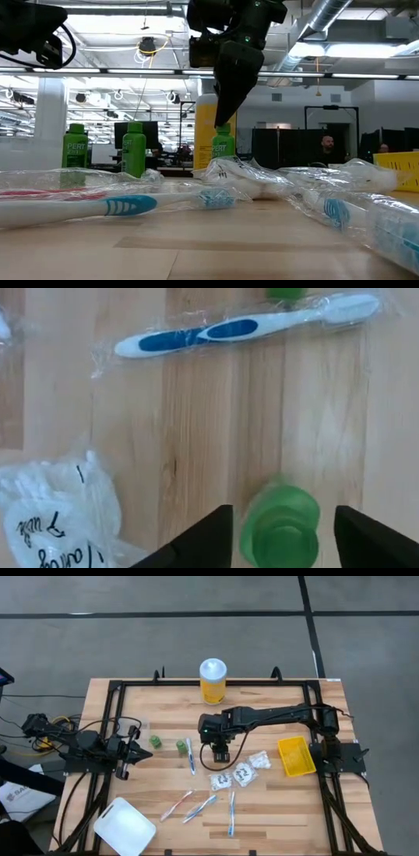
Input: Identify whether the wrapped blue toothbrush at column 245, row 326 is left or right of the gripper in the image.
Output: Easy: left.
Input: How far left or right of the fingertips is the small green bottle at column 281, row 533? I need it in centimeters.
Output: Around 0.2 cm to the left.
Input: How far should I advance the hand so its fingertips are level with the wrapped blue toothbrush at column 245, row 326? I need it in centimeters.
Output: Around 10.8 cm forward.
Input: Which vertical way does the arm shift, in its camera's picture, to aim straight at the wrapped blue toothbrush at column 245, row 326?
Output: It's up.
